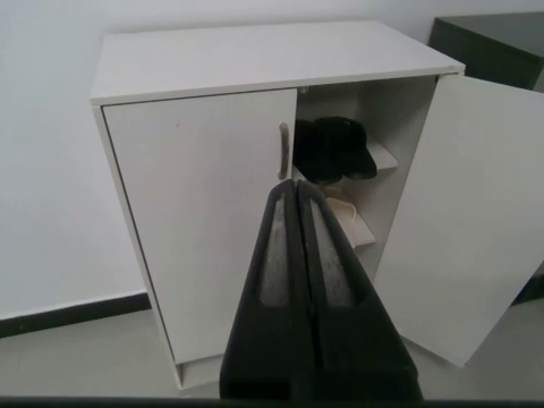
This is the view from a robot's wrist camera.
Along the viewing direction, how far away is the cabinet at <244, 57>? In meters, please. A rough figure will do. 0.45
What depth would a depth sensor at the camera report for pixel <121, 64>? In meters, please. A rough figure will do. 0.43
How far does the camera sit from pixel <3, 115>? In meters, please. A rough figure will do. 0.58
